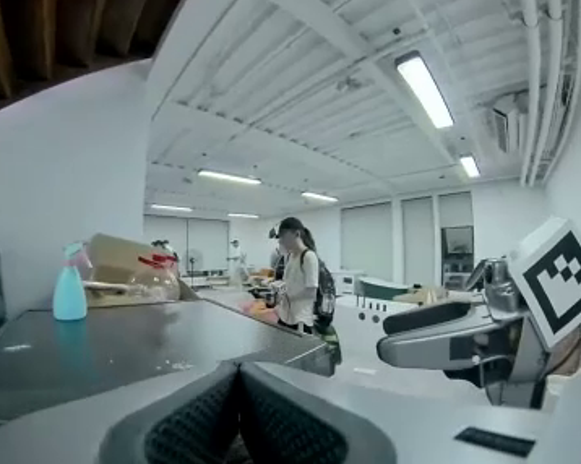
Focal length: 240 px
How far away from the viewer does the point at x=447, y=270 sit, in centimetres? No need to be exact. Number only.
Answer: 536
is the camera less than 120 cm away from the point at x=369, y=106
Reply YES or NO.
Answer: NO
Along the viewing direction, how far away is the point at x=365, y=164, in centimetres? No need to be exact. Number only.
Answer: 454
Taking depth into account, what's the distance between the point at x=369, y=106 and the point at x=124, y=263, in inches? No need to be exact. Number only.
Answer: 115
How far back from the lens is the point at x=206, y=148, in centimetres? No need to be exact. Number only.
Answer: 358
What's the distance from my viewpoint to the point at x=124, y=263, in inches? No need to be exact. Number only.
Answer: 50
